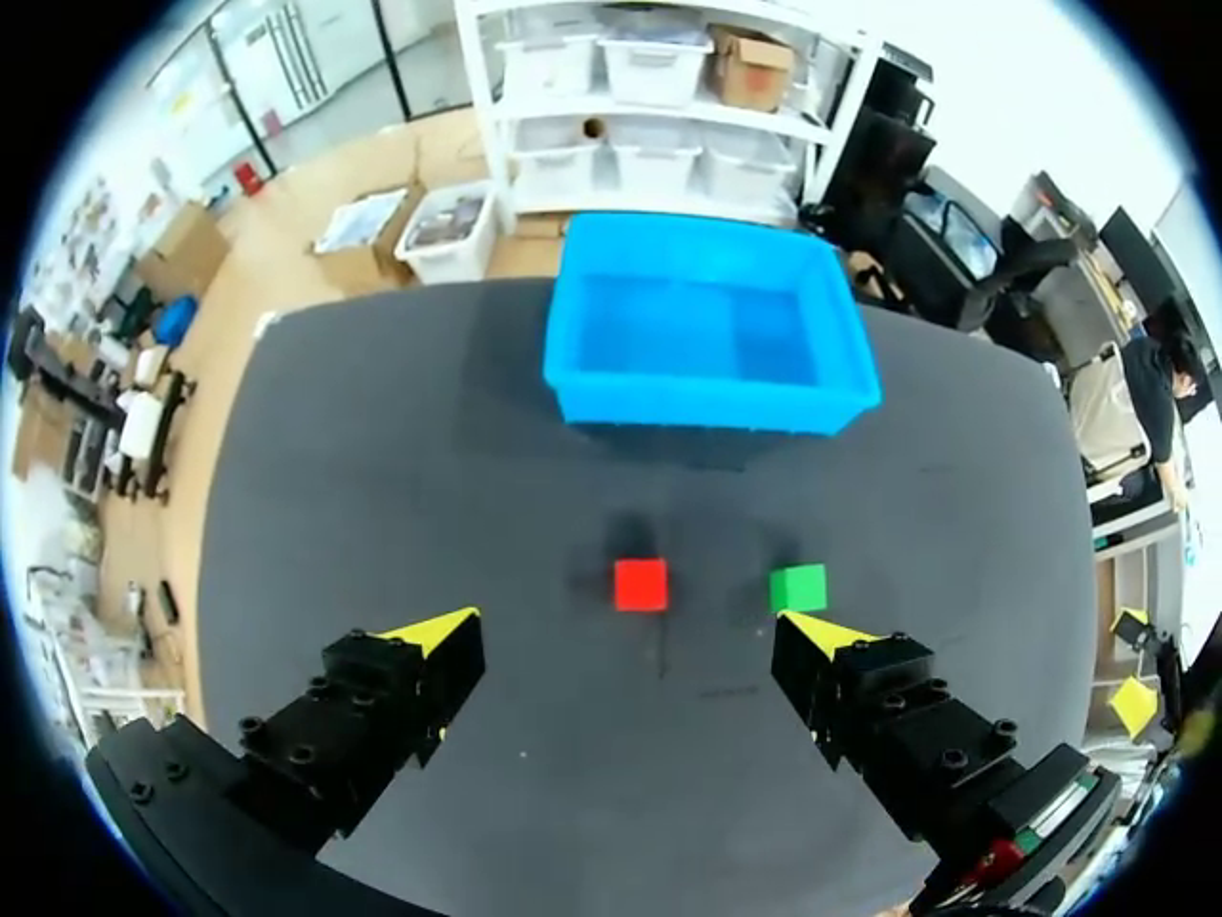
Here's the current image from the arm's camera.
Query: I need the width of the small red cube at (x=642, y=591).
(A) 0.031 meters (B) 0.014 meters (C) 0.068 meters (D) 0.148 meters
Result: A
